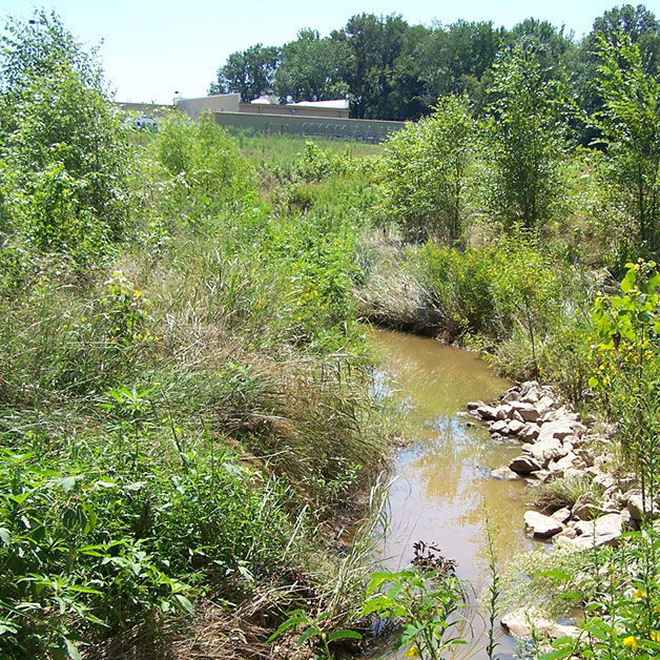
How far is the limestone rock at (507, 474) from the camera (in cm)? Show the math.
Endpoints: (490, 475), (520, 478)
True size ≈ 30.2 cm
Apparent size = √((520 - 490)² + (478 - 475)²) = 30 px
Focal length ≈ 790 px
Distance = focal length × true size / apparent size = 790 × 30.2 / 30 = 795.3 cm
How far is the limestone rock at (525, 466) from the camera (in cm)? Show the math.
Endpoints: (508, 466), (541, 466)
True size ≈ 32.5 cm
Apparent size = 541 - 508 = 33 px
Distance = focal length × true size / apparent size = 790 × 32.5 / 33 = 778.0 cm
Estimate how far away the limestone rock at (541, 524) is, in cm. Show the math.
Endpoints: (523, 515), (562, 529)
True size ≈ 34.0 cm
Apparent size = √((562 - 523)² + (529 - 515)²) = 41 px
Distance = focal length × true size / apparent size = 790 × 34.0 / 41 = 655.1 cm
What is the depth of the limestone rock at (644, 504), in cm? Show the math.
Endpoints: (634, 490), (646, 517)
True size ≈ 22.0 cm
Apparent size = √((646 - 634)² + (517 - 490)²) = 30 px
Distance = focal length × true size / apparent size = 790 × 22.0 / 30 = 579.3 cm
